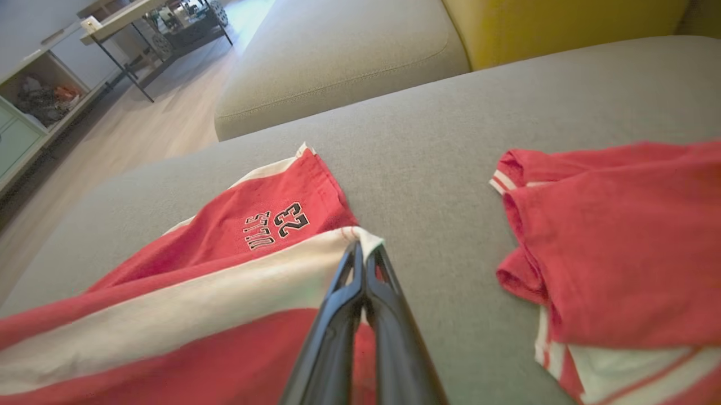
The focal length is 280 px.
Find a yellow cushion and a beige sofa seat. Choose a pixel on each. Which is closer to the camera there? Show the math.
Yellow cushion: pixel (511, 30), depth ≈ 42.7 cm
Beige sofa seat: pixel (339, 52), depth ≈ 55.4 cm
Depths: 42.7 < 55.4
Answer: yellow cushion
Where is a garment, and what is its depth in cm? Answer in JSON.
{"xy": [614, 208], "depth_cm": 16.9}
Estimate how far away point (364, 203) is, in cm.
26.8
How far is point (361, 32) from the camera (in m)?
0.580
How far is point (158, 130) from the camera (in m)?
1.556
